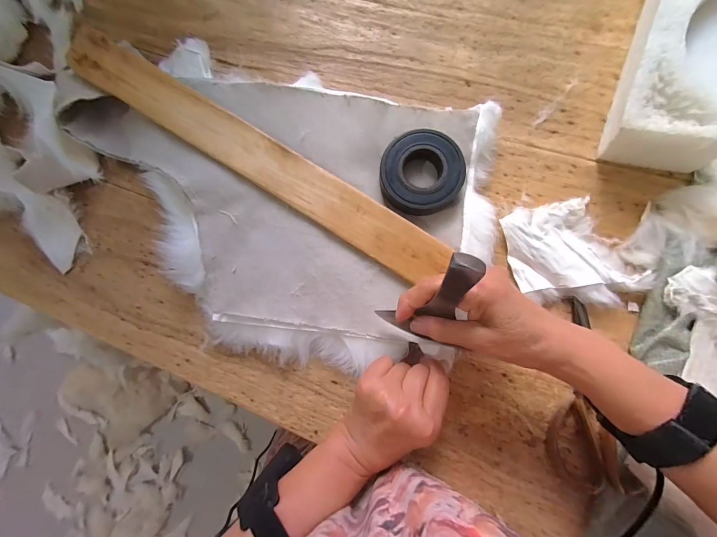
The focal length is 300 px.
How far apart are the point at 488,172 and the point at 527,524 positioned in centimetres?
37.2

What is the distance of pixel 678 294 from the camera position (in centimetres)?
31.2

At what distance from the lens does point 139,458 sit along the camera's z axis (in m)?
1.23

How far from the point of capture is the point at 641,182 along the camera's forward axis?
1.131ft

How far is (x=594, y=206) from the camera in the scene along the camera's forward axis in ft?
1.13

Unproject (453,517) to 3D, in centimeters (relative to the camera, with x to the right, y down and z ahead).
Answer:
(6.3, 16.5, 20.1)

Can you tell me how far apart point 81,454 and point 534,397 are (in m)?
1.81

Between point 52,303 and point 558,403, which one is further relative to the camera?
point 52,303

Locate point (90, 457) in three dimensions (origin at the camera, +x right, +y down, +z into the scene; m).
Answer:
(-1.135, 0.803, 1.285)

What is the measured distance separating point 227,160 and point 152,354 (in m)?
0.23

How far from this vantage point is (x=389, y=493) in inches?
10.02

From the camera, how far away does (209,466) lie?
49.30 inches

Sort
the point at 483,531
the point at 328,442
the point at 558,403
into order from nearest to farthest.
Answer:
the point at 483,531
the point at 328,442
the point at 558,403

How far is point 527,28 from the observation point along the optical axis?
1.193 feet

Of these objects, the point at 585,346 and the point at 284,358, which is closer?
the point at 585,346

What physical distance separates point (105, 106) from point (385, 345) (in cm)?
42.7

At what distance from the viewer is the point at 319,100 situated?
0.34 meters

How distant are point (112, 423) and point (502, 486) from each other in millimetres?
1570

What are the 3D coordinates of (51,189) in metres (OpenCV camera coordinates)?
(-0.347, -0.089, 0.343)

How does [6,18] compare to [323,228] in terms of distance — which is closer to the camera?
[323,228]

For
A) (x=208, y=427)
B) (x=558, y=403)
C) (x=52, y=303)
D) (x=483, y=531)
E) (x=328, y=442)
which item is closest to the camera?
(x=483, y=531)

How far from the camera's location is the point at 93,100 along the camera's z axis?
352 mm

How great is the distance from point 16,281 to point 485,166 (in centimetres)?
55.2
